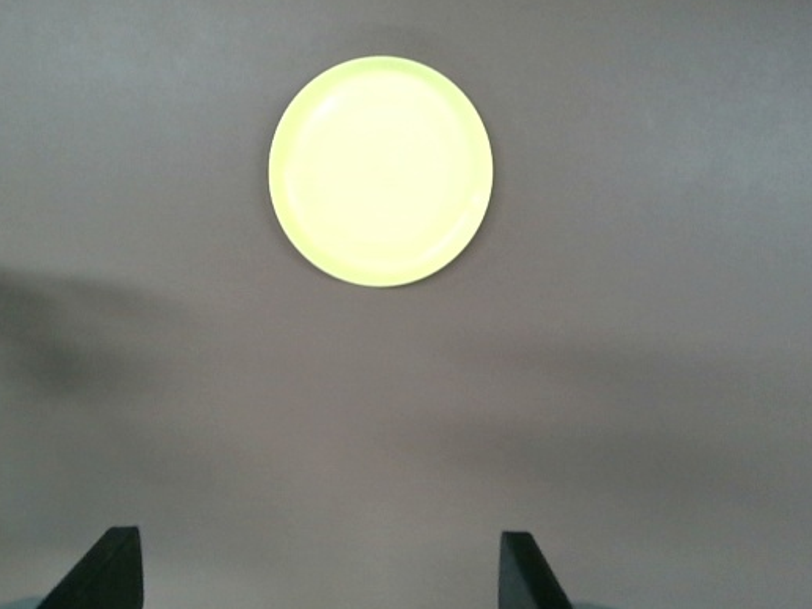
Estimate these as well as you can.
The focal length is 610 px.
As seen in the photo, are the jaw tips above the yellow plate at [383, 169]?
No.
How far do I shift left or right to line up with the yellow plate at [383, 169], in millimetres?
For the fingers to line up with the yellow plate at [383, 169], the hand should shift 27 mm right.
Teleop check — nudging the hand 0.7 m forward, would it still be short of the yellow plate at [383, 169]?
No
